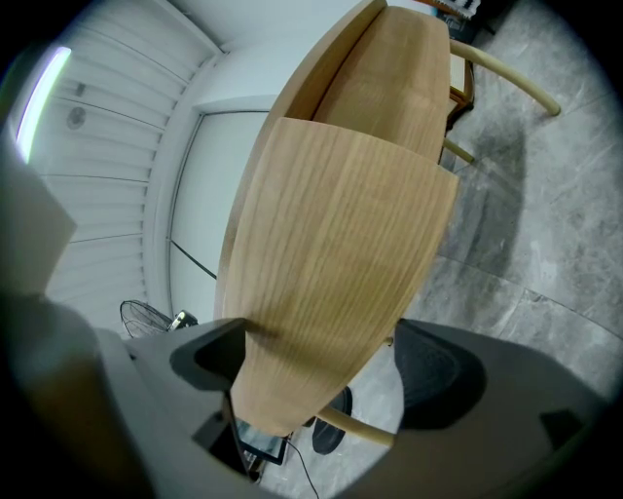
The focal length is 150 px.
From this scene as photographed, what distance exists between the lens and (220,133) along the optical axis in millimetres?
1176

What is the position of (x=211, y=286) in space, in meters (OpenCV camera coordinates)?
(-1.181, 0.407, 1.423)

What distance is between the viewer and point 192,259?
4.801 feet

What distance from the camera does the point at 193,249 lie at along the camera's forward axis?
4.700ft

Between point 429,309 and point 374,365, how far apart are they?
36.1 centimetres

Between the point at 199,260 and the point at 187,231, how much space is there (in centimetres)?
40.3

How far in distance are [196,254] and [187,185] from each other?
0.860 m

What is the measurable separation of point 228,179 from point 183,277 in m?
1.459

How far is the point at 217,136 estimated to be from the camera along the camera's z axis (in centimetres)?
118.9

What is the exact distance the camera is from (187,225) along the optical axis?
4.660 ft

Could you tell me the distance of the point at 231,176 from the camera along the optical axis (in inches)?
47.04

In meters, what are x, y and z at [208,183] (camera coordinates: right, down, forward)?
(-1.139, -0.697, 1.270)

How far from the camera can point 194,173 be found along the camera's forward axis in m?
1.317

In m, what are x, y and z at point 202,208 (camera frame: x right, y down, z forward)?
(-1.228, -0.451, 1.324)

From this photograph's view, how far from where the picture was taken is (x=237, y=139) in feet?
3.735

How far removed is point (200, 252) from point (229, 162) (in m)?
1.027

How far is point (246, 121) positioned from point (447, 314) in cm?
196.8

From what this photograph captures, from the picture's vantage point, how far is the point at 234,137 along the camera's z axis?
1143 mm
